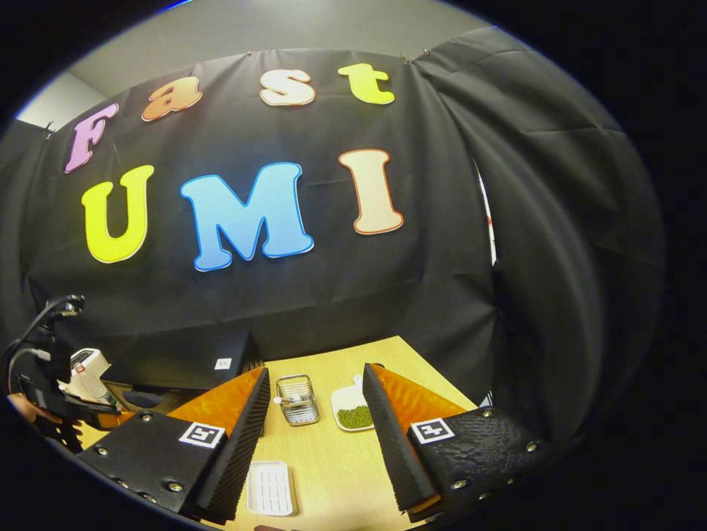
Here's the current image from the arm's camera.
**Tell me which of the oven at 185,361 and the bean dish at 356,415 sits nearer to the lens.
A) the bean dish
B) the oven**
B

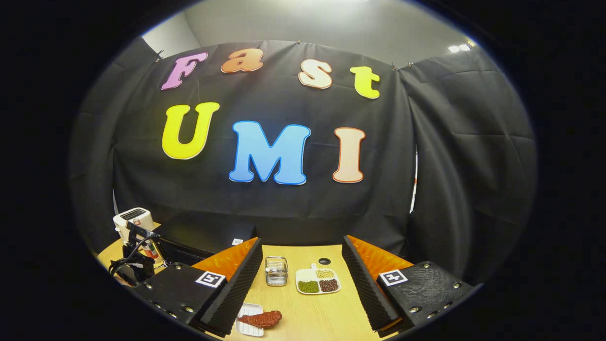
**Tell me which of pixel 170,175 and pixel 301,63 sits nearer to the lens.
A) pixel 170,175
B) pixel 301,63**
A

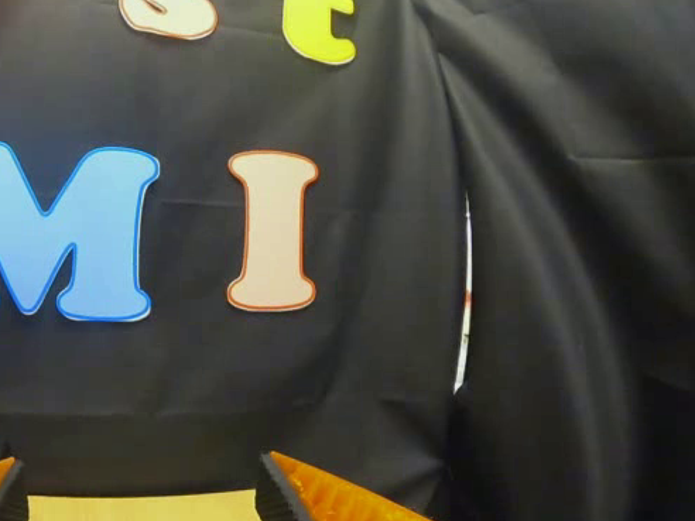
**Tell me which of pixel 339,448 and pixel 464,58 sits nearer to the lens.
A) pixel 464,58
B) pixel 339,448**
B

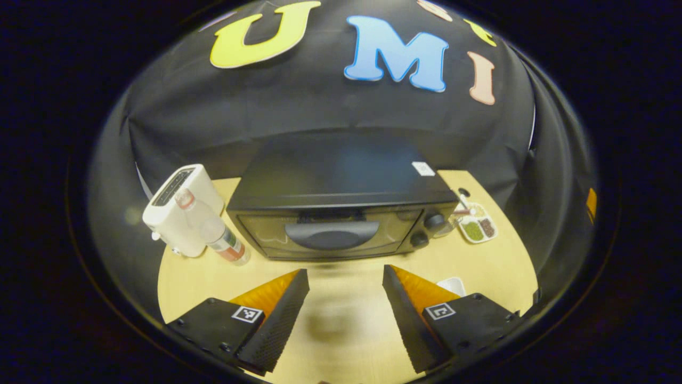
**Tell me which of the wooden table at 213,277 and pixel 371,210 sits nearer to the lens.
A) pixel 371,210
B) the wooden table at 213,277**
A

